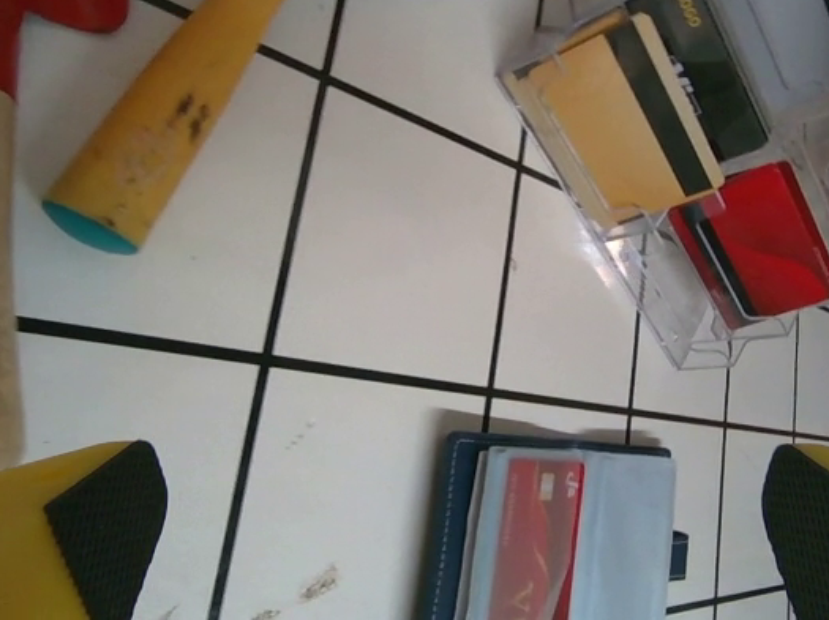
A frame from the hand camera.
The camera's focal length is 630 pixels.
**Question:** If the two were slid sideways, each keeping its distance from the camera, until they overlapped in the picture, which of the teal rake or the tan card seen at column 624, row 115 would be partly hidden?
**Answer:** the tan card

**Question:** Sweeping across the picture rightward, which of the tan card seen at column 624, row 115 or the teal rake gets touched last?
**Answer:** the tan card

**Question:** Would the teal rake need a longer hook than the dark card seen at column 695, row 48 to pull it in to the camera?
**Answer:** no

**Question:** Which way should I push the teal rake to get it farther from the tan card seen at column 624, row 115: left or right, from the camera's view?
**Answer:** left

